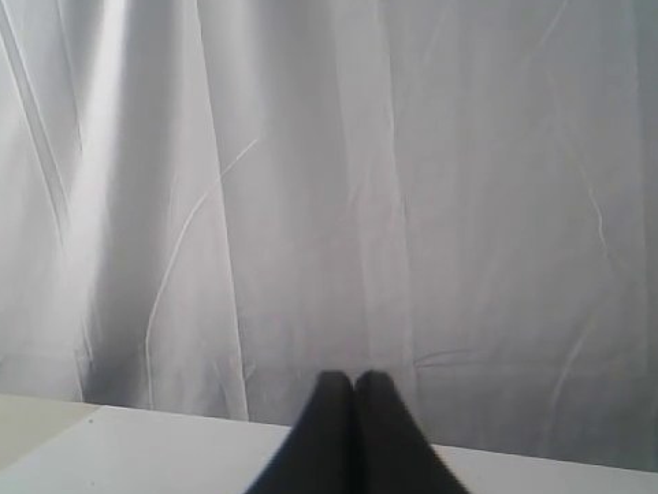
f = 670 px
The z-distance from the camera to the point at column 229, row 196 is 89.5 centimetres.
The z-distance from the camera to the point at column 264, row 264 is 90.3 centimetres.
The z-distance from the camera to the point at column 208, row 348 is 95.7 centimetres.
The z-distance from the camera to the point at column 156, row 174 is 92.2 centimetres.
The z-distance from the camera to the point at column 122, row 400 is 102.8 centimetres.
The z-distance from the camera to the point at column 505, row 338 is 82.3 centimetres.
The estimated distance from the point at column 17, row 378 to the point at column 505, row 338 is 76.2 centimetres.
